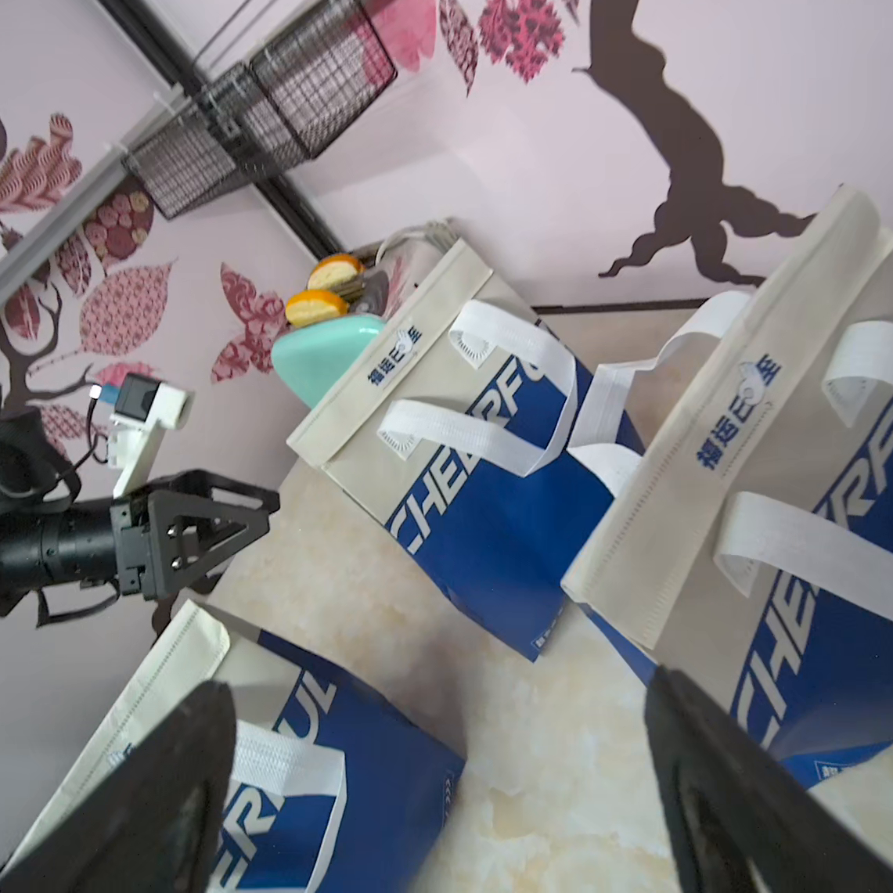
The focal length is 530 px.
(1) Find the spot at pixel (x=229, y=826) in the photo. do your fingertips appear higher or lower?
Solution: higher
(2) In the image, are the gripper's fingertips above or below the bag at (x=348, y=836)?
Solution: above
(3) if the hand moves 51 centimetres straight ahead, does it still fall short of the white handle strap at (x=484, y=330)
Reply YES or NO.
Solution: NO
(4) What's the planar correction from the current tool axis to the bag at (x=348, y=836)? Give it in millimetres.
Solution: 57 left and 289 down
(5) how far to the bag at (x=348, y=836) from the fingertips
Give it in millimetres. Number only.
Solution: 318
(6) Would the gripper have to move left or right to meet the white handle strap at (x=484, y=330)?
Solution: right
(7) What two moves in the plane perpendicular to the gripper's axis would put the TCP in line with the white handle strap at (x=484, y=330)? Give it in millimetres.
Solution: 30 right and 34 down
